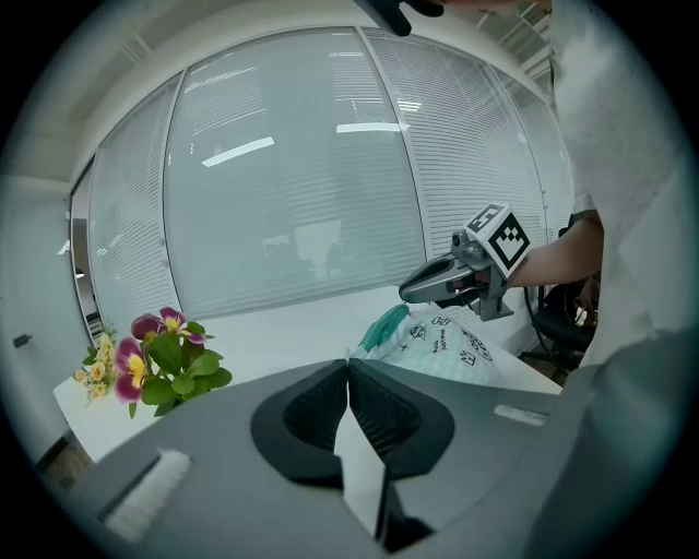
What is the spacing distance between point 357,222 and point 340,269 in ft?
0.598

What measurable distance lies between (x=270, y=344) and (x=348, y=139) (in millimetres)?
720

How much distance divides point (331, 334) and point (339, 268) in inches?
11.98

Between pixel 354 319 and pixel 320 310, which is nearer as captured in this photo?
pixel 354 319

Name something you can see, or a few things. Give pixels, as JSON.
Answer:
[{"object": "pouch", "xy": [442, 341]}]

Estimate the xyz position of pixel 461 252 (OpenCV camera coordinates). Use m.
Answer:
(0.167, -0.038, 0.217)

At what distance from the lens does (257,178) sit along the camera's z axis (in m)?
0.510

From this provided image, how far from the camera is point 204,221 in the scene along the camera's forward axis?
510 millimetres

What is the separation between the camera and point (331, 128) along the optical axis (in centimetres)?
50.1

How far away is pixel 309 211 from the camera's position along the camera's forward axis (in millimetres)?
553

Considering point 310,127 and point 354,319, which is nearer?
point 354,319

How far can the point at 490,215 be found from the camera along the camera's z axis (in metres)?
0.171

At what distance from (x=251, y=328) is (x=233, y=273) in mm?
267

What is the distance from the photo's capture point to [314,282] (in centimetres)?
59.9

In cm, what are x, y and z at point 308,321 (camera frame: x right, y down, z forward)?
(-10.8, 11.7, 42.4)

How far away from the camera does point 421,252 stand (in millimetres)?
615

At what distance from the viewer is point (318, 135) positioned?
502 millimetres

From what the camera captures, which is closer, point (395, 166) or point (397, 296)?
point (397, 296)
